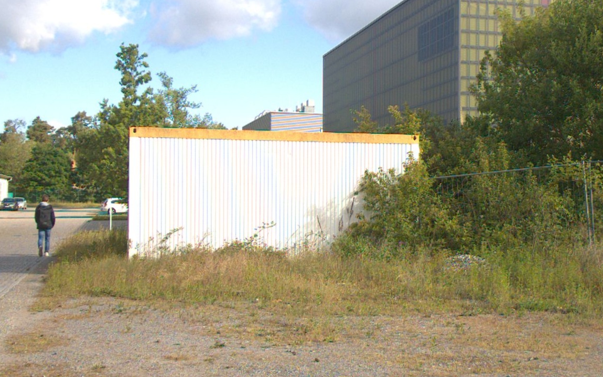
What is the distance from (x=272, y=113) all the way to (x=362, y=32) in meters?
29.1

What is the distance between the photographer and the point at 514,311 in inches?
427

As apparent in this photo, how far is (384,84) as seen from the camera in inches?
1705

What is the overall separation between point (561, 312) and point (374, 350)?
3.49 metres

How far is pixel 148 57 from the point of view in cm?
7260

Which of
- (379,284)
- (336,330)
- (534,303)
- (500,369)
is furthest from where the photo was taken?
(379,284)

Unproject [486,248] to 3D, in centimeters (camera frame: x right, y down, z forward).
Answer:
(334, 103, 1506)

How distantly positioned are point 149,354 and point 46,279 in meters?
8.62

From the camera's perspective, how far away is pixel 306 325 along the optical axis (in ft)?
32.3

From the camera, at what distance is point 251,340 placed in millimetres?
9037

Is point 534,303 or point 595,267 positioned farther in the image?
point 595,267

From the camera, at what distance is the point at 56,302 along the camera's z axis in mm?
12442

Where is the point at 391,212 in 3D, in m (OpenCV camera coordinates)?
(1.90, 0.47, 17.80)

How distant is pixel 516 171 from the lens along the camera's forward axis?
56.4 feet

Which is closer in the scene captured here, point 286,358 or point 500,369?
point 500,369

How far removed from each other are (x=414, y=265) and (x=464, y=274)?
1484 mm

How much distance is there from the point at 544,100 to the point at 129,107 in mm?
56710

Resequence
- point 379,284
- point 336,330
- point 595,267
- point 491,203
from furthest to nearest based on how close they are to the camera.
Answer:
point 491,203
point 379,284
point 595,267
point 336,330

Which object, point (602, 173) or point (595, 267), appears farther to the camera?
point (602, 173)

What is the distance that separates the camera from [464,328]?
9.51 meters

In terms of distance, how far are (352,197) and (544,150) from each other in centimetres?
590

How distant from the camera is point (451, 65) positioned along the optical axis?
3438 centimetres

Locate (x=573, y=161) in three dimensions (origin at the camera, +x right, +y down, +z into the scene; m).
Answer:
(6.21, -0.59, 19.01)
